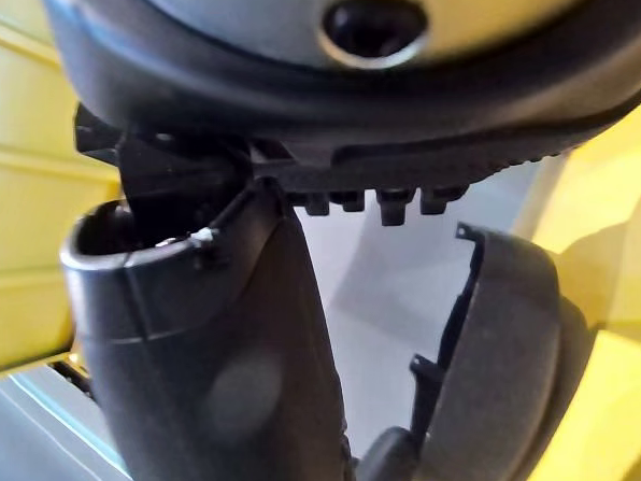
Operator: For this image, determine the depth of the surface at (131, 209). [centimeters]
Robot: 6.4
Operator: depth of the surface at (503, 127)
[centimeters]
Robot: 5.5
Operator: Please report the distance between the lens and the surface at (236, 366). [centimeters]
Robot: 6.1
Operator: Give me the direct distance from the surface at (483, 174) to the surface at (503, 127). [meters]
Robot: 0.017
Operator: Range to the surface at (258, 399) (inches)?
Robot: 2.5
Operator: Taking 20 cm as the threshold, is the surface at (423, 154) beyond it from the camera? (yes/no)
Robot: no
